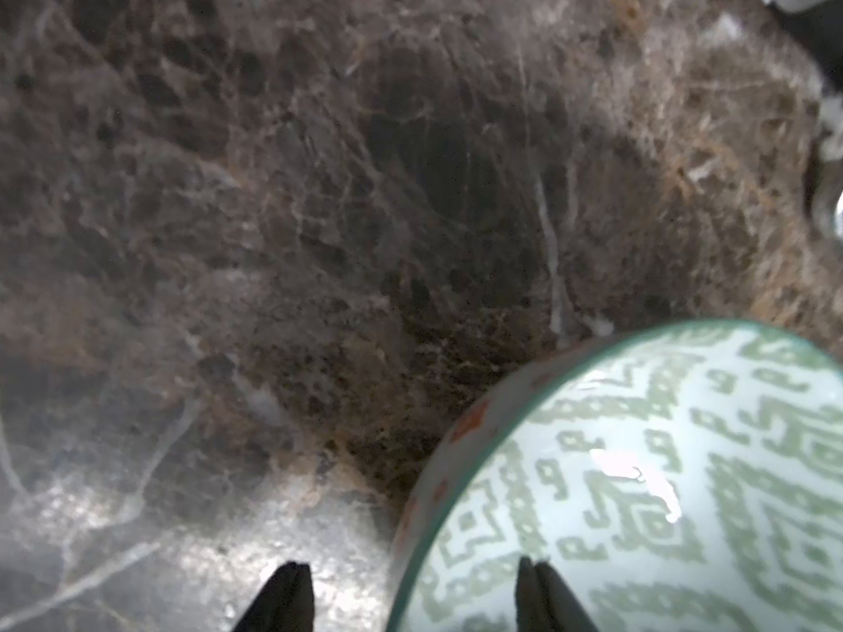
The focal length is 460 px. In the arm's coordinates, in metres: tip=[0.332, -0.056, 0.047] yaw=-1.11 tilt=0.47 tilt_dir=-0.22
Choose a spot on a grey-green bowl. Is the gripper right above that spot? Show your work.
Grey-green bowl: at (697, 494)
Spot straight below the gripper: (378, 505)
Offset right in the image ≈ 0.084 m
Offset up in the image ≈ 0.002 m
Image right, in the arm's axes = (cos(yaw), sin(yaw)) = (cos(-1.11), sin(-1.11)) = (0.445, -0.896)
Image up, in the arm's axes = (-sin(yaw), cos(yaw)) = (0.896, 0.445)
Move = offset right × image right + offset up × image up = 0.084 × (0.445, -0.896) + 0.002 × (0.896, 0.445) = (0.039, -0.074) m
Goal = tip + move = (0.332, -0.056) + (0.039, -0.074) = (0.371, -0.130) m
Distance to move = √(0.039² + (-0.074)²) = 0.084 m
Lined up (within 0.02 m)? 0.084 ≥ 0.02, so no
